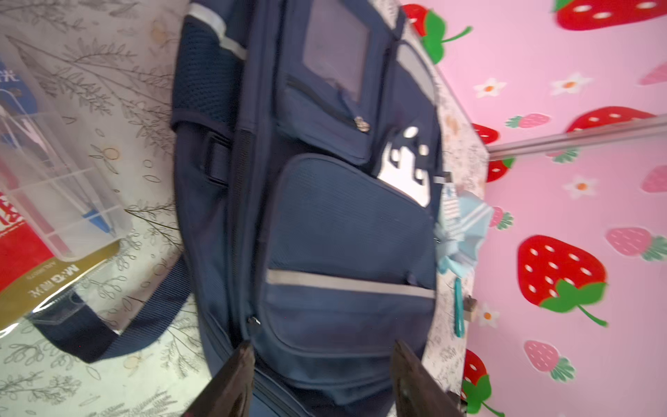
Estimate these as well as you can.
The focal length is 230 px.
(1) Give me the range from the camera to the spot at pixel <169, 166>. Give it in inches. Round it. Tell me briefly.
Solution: The camera is separated from the spot at pixel <169, 166> by 8 in.
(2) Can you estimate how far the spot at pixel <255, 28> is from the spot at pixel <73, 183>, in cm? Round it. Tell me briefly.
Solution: The spot at pixel <73, 183> and the spot at pixel <255, 28> are 17 cm apart.
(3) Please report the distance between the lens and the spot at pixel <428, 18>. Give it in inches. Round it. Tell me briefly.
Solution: The spot at pixel <428, 18> sits 17 in from the camera.
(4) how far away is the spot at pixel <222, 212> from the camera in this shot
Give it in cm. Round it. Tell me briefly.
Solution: Looking through the camera, the spot at pixel <222, 212> is about 17 cm away.
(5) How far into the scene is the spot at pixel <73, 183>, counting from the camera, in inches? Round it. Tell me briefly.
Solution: The range from the camera to the spot at pixel <73, 183> is 6 in.
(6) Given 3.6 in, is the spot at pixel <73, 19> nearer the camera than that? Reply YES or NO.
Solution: NO
